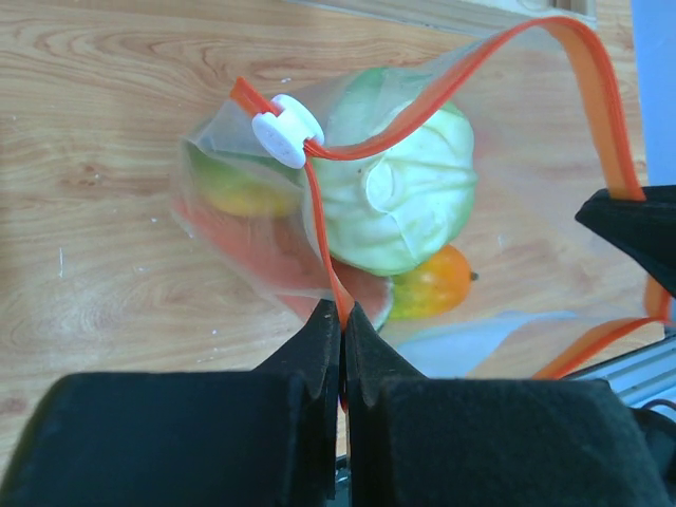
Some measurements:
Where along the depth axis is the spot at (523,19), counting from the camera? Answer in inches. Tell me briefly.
From the lens, the spot at (523,19) is about 16.9in away.
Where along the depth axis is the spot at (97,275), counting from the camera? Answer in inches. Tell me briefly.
From the lens, the spot at (97,275) is about 12.2in away.
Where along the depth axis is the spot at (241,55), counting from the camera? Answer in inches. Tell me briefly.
From the lens, the spot at (241,55) is about 14.0in away.
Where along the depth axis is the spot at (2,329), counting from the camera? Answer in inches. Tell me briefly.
From the lens, the spot at (2,329) is about 11.2in away.
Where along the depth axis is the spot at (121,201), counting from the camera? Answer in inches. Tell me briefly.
From the lens, the spot at (121,201) is about 12.5in away.
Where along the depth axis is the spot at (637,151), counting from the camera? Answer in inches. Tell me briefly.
From the lens, the spot at (637,151) is about 22.7in away.
